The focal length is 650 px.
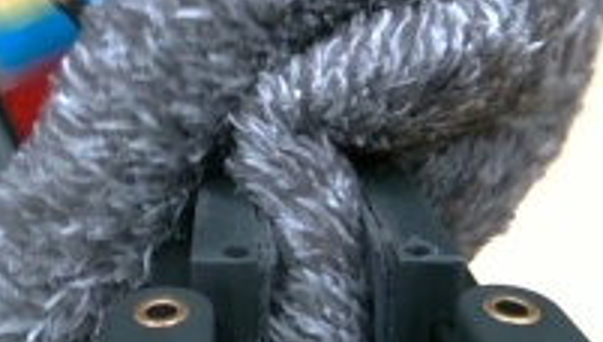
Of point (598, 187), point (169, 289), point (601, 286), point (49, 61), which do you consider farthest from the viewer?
point (598, 187)

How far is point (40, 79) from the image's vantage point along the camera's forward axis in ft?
0.398

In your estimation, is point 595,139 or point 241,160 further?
point 595,139

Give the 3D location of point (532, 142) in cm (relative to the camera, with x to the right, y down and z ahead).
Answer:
(3.3, -0.4, 9.8)

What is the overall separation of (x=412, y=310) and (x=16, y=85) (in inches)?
3.38

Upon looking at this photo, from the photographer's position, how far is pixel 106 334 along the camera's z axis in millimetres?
65

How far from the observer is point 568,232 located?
10.03 inches

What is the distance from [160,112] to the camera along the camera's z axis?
0.082m

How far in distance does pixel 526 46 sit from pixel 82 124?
2.27 inches

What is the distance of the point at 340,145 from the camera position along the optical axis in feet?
0.290

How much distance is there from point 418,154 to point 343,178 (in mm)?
15

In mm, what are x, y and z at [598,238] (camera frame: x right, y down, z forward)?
(110, 25, 254)

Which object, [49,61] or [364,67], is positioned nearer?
[364,67]

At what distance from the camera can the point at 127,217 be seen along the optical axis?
0.275 feet

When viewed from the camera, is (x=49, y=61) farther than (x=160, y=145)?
Yes

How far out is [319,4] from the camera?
0.272 feet

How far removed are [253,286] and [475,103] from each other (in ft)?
0.125

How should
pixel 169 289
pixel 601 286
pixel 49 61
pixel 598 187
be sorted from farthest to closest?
pixel 598 187 → pixel 601 286 → pixel 49 61 → pixel 169 289

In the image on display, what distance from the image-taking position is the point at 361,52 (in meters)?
0.083

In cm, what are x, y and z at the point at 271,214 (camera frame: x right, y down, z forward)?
(-0.4, 0.6, 8.4)

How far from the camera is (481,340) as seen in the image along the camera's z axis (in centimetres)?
6.8

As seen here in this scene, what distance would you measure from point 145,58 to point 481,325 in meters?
0.050

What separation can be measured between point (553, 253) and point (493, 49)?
0.601 feet
